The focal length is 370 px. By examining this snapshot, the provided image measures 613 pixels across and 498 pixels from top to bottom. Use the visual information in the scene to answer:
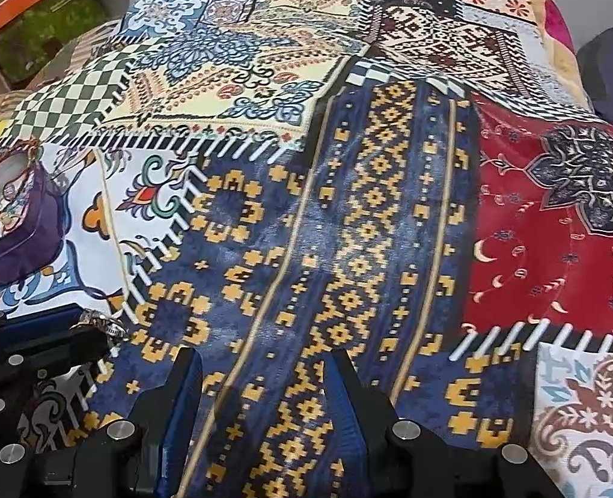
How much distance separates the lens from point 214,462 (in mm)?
123

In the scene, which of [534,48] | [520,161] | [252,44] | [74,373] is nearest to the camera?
[74,373]

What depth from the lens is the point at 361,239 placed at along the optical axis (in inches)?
7.10

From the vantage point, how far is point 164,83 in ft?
0.807

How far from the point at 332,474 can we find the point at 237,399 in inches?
1.91

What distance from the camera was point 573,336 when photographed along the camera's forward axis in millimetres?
103

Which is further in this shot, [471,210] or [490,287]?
[471,210]

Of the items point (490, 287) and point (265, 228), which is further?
point (265, 228)

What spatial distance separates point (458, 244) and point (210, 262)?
12.3 centimetres

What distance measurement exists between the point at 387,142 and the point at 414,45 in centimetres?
31.9

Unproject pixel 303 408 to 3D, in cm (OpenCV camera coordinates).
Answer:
(0.0, 6.3, 13.9)

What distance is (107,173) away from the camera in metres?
0.223

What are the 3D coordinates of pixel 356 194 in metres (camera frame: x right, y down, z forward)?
(0.026, -0.028, 0.186)

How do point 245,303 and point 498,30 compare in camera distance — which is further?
point 498,30

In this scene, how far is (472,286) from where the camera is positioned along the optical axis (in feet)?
0.491

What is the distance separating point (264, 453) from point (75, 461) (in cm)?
8.3

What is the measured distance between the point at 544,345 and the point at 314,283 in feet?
0.348

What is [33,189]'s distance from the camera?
0.584 feet

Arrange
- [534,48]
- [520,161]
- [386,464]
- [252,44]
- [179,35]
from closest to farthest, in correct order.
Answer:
1. [386,464]
2. [520,161]
3. [252,44]
4. [179,35]
5. [534,48]

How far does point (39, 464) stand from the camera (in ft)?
0.182

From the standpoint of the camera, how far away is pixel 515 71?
37.1 cm

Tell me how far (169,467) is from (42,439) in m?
0.120

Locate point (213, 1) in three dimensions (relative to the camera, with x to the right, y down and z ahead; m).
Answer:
(-0.137, -0.411, 0.499)
